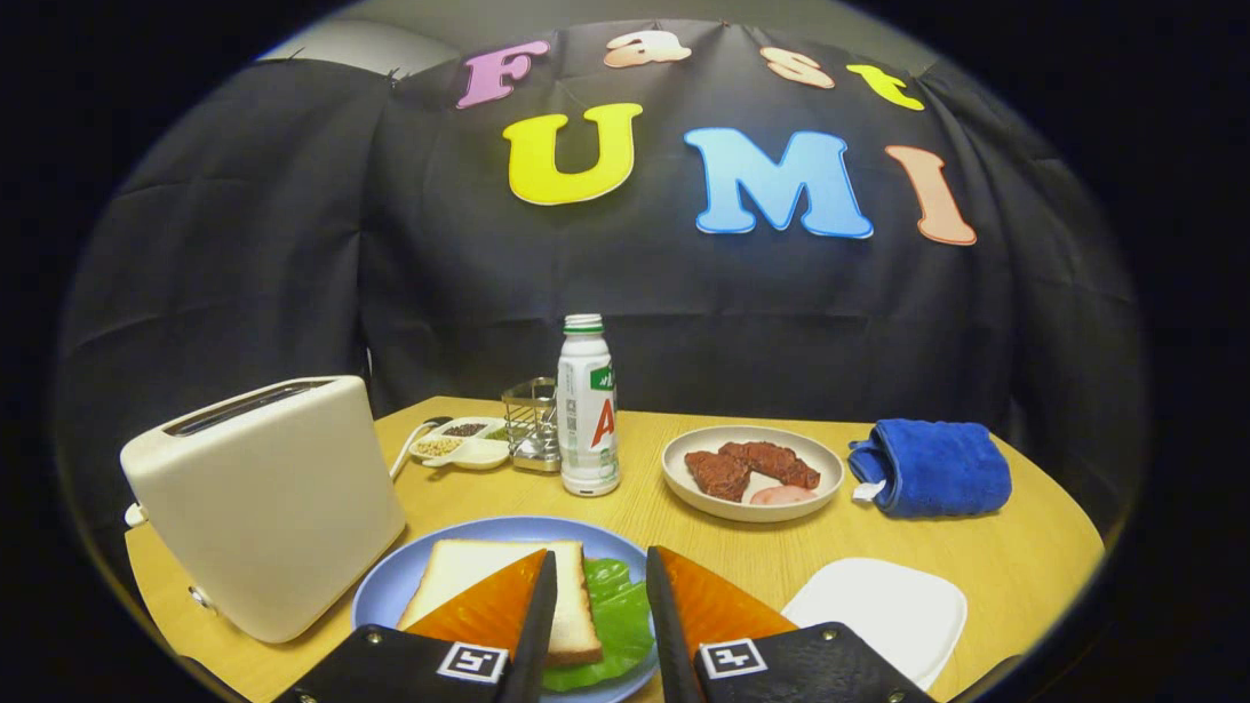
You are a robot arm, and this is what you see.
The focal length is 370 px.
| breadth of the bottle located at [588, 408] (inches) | 2.3 |
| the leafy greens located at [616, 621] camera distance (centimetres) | 18.5 |
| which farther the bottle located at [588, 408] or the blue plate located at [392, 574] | bottle |
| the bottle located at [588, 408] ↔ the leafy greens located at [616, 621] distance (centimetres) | 23.0 |
